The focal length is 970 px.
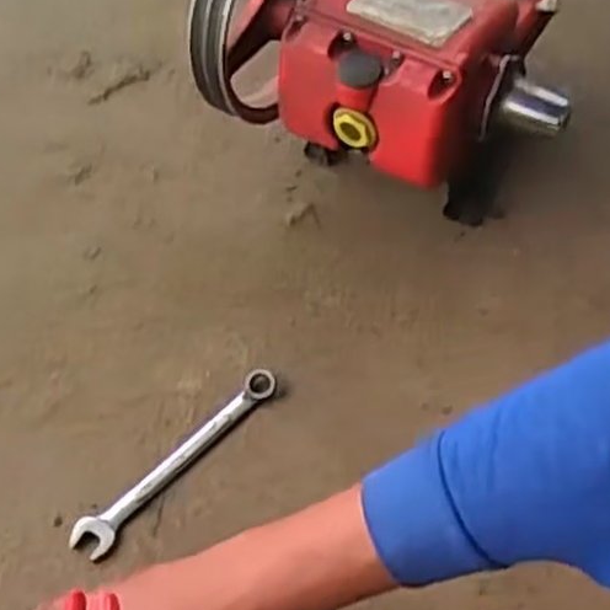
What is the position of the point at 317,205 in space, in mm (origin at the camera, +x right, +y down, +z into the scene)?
(12, -86, 840)

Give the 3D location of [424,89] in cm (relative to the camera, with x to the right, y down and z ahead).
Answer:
(8.4, -15.2, 67.4)

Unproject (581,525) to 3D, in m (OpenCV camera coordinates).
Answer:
(0.127, 0.102, 0.440)

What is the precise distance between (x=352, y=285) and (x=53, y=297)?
24.4 centimetres

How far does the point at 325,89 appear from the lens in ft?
2.30

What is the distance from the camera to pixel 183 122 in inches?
35.60

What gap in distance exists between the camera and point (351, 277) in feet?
2.60

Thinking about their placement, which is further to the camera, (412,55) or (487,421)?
(412,55)

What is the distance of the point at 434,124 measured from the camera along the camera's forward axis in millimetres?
692

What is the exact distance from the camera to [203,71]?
75.8 centimetres

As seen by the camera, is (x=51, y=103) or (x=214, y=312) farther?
(x=51, y=103)

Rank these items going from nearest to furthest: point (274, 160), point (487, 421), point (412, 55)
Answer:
point (487, 421) → point (412, 55) → point (274, 160)

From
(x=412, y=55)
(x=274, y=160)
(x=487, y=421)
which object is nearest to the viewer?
(x=487, y=421)

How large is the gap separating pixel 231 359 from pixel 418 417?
5.96 inches

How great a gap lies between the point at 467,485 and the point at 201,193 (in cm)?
47.5

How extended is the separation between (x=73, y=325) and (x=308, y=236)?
0.20 m

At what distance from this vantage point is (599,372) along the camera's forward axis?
1.442 feet

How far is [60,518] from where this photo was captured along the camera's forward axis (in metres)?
0.70

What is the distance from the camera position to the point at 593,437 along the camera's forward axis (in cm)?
43.2

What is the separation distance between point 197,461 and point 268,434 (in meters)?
0.05

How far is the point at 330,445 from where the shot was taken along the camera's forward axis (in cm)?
70.5

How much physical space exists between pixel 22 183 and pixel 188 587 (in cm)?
47.9

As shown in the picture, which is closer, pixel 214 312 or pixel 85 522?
pixel 85 522
